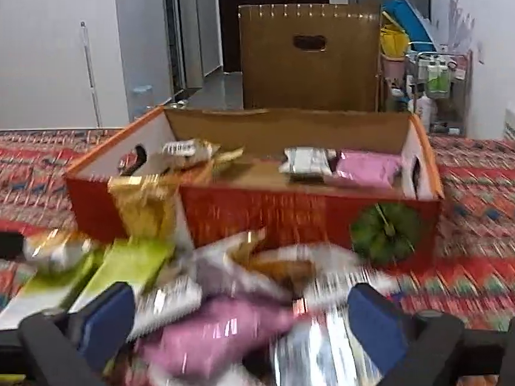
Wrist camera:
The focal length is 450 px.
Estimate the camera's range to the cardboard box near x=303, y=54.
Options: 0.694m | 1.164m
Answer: 1.164m
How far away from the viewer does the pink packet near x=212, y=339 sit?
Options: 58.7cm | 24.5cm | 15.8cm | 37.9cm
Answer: 24.5cm
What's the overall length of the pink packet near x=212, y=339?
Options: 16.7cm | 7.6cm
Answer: 7.6cm
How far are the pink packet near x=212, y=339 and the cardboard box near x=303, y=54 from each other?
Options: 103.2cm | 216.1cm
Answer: 103.2cm
